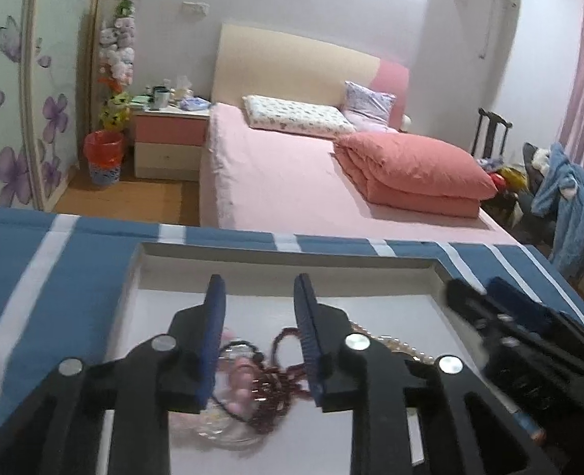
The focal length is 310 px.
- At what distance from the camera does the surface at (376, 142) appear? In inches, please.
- about 49.4 inches
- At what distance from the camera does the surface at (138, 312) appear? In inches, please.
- about 9.0 inches
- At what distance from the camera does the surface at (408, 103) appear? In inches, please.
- about 91.2 inches
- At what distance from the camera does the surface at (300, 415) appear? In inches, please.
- about 7.7 inches
